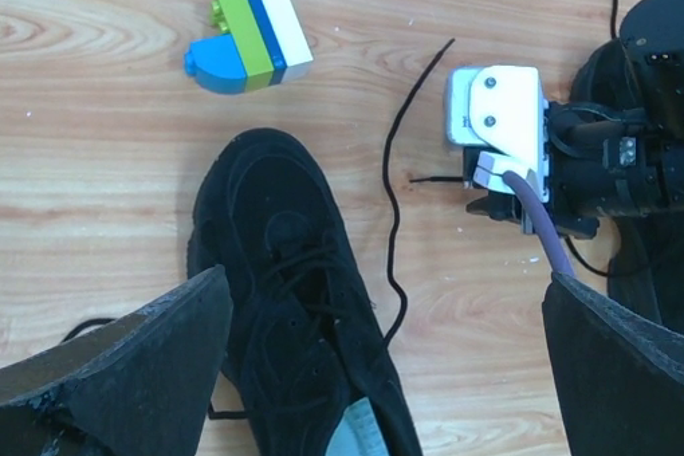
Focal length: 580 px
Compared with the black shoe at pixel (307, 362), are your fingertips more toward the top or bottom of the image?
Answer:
Top.
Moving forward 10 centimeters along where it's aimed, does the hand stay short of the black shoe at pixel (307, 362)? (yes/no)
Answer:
No.
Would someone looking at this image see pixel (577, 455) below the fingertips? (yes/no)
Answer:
Yes.
